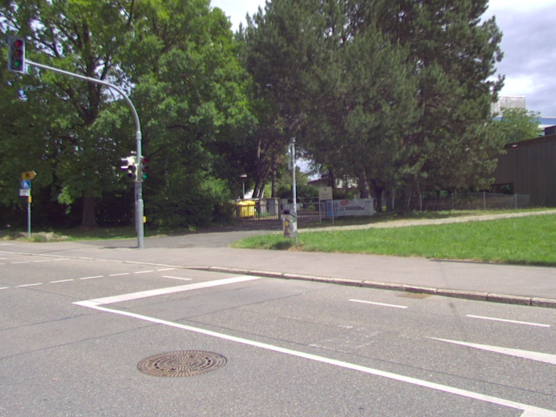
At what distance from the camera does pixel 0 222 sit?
103 ft

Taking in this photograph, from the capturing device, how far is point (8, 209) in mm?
31909

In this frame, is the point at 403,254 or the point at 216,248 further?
the point at 216,248

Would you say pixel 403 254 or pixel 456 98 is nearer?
pixel 403 254

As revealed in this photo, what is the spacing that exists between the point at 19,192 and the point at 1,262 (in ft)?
39.5

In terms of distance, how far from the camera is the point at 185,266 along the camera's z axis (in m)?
13.5

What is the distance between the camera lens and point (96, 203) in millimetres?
31210

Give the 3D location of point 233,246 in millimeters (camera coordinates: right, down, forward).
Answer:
(-1509, 1259, 17503)

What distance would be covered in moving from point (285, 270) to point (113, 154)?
62.2 feet

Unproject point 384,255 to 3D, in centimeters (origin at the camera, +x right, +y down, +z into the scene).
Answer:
(280, 120, 1327)

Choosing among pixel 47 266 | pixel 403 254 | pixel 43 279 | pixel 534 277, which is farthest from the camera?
pixel 47 266

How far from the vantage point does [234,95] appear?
2537 centimetres

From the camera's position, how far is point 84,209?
34.3 m

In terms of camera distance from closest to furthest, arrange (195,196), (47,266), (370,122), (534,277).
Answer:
(534,277)
(47,266)
(370,122)
(195,196)

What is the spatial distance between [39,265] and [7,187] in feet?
46.1

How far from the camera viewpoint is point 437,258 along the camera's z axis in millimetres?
12267

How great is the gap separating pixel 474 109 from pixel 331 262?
650 inches

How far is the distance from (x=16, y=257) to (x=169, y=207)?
36.7 feet

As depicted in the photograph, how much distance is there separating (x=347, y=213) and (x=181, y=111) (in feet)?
42.2

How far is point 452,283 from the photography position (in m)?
9.12

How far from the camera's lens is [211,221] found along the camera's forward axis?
100 feet

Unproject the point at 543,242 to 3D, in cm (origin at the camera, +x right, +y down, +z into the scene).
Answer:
(723, 89, 1377)

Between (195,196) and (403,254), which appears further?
(195,196)
